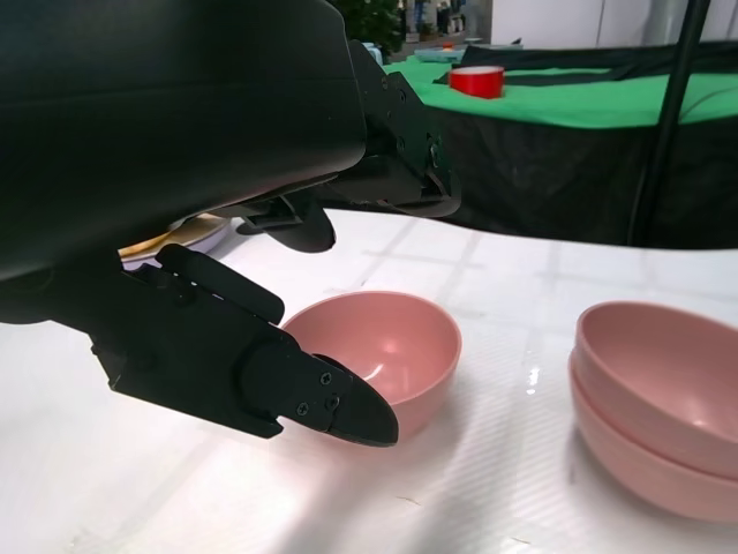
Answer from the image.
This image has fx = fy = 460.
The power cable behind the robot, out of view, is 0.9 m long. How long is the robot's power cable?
The power cable is 0.9 m long.
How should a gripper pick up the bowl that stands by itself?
Gently pinch its rim
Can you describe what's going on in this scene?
A black robotic gripper reaches over a white surface toward a pink bowl, with more pink bowls stacked to the right. Behind them is a table with a green covering and black draping, with a red roll-like object on top.
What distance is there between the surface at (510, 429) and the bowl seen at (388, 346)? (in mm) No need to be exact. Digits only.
98
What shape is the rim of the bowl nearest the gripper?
Its rim is round.
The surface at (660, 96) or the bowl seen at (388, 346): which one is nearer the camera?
bowl seen at (388, 346)
